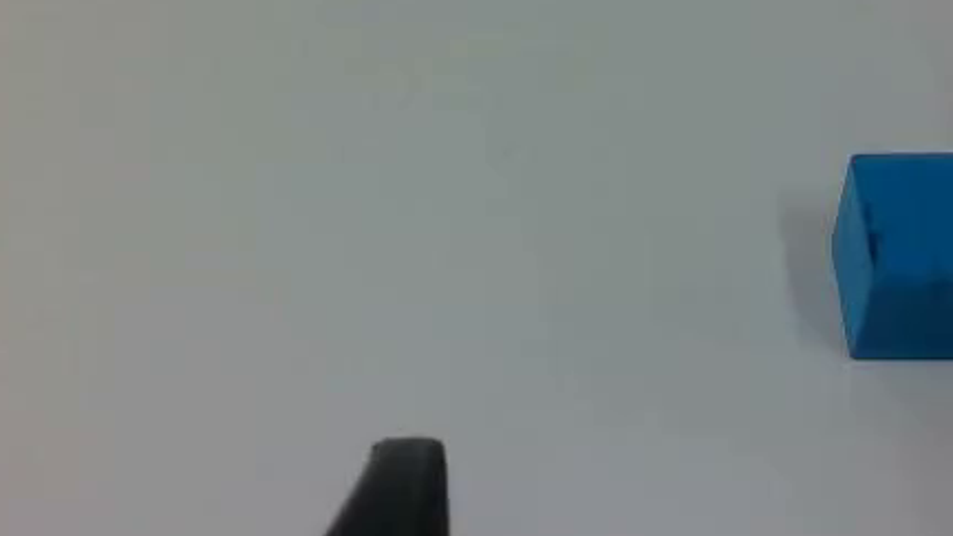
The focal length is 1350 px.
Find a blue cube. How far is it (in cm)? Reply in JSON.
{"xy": [932, 250], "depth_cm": 41.9}
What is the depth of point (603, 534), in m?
0.418
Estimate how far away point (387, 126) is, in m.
0.534
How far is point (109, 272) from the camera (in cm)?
49.4
